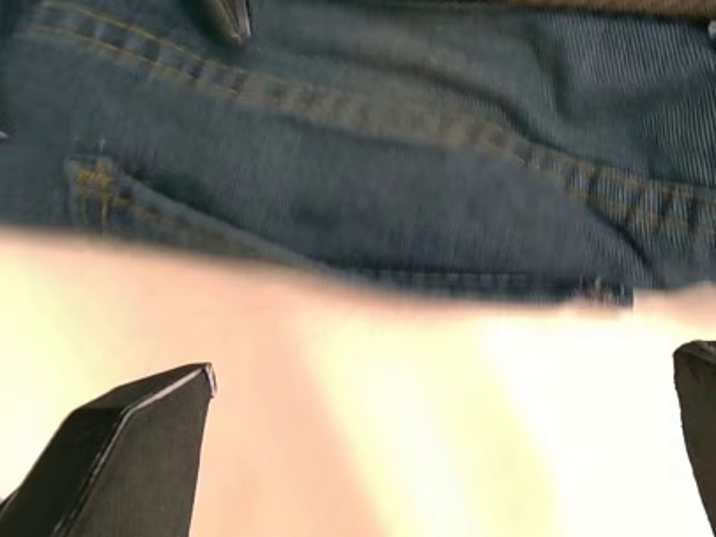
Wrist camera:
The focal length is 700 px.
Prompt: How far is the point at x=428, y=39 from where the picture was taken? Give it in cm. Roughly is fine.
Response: 19

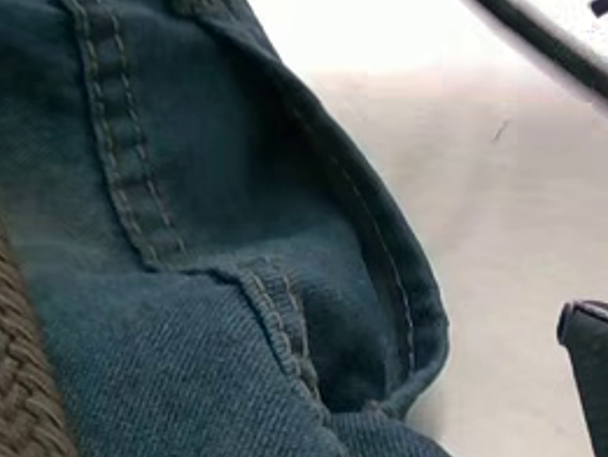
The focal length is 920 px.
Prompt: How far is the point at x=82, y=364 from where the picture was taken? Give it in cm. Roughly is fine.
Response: 16

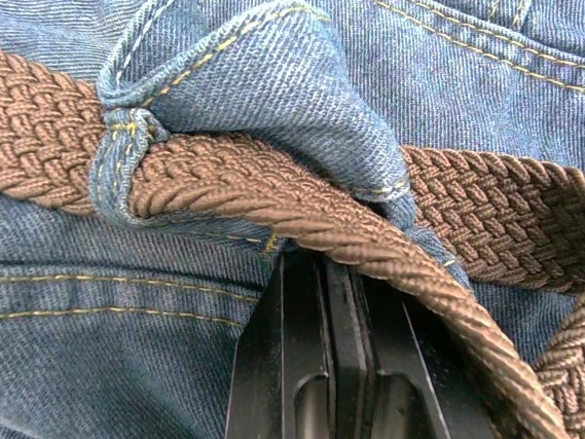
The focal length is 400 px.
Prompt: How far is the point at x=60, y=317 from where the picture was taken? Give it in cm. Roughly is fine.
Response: 8

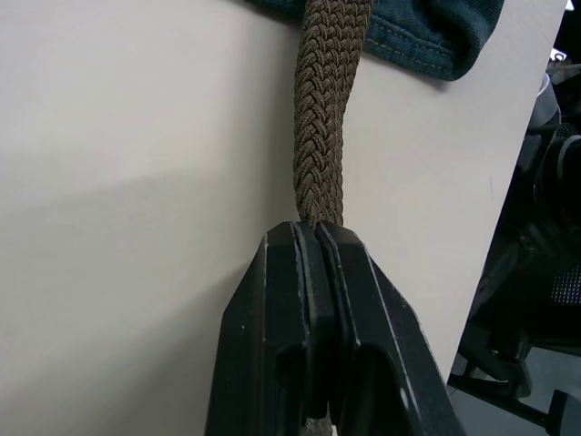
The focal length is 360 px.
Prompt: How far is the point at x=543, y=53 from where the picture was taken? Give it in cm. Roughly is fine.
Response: 24

